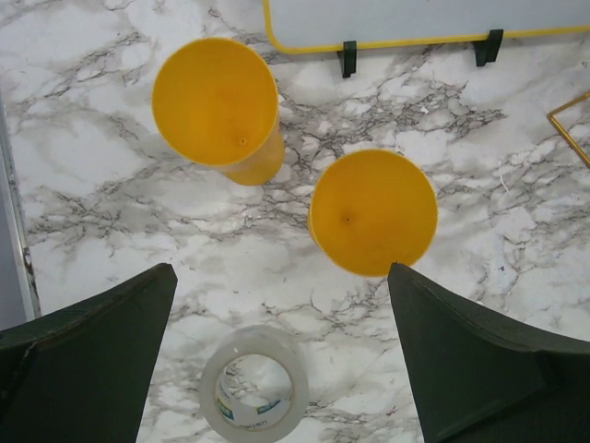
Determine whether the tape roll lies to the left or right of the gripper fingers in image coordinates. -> left
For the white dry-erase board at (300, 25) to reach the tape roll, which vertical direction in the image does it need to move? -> down
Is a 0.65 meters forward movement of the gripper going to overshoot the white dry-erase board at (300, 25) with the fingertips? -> yes
